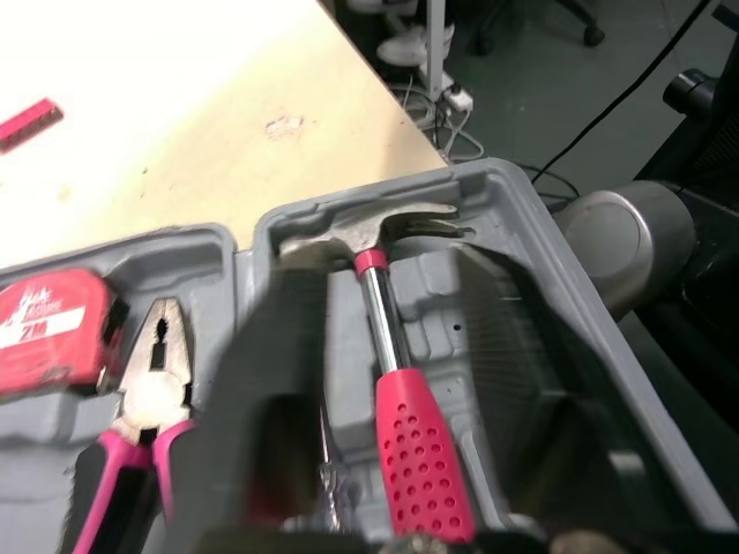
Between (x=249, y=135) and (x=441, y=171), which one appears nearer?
(x=441, y=171)

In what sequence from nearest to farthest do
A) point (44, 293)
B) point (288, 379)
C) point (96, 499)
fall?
point (288, 379) → point (96, 499) → point (44, 293)

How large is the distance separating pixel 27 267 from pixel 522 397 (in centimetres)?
20.5

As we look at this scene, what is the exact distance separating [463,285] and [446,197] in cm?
9.5

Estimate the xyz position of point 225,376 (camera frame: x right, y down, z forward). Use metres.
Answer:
(-0.020, 0.014, 0.063)

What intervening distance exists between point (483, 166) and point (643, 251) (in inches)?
8.07

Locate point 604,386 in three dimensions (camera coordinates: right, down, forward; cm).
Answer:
(3.2, 1.5, 6.3)

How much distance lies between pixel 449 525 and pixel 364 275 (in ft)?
0.271

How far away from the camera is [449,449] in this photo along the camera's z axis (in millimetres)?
122

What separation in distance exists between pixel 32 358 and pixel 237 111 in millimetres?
178

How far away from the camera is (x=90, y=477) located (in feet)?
0.406

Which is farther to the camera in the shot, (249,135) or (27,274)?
(249,135)

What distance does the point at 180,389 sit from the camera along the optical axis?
0.140 meters

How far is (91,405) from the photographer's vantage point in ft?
0.486

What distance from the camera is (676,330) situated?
337 mm

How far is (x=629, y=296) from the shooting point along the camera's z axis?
33.4cm

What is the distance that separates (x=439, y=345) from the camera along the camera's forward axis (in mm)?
154

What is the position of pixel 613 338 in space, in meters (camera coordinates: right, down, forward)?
(0.075, 0.019, 0.139)

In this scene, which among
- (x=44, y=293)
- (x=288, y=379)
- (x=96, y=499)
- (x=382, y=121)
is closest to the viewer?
(x=288, y=379)

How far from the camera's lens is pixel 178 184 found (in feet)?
0.779

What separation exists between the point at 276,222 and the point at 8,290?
0.108m

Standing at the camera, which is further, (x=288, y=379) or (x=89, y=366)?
(x=89, y=366)

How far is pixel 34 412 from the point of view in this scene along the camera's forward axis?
14.5cm
